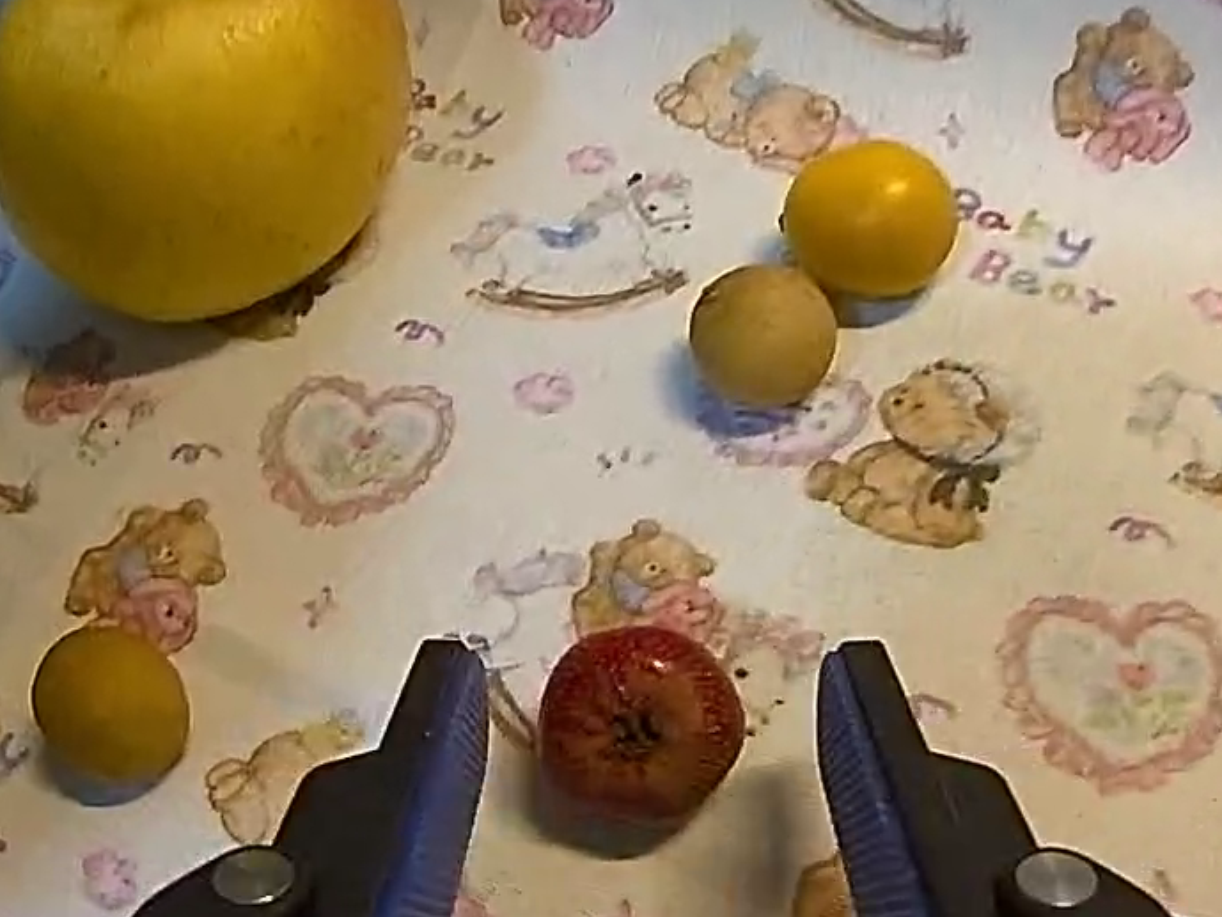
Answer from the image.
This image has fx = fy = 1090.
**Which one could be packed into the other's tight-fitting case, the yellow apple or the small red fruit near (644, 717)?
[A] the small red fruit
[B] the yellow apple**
[A]

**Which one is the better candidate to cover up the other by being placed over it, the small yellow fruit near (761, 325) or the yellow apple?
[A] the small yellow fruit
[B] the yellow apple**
[B]

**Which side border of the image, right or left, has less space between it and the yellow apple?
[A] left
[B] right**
[A]

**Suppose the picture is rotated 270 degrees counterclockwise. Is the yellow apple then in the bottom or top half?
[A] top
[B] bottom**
[A]

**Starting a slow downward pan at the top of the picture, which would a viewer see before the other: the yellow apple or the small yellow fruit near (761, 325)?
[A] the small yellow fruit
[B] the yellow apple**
[B]

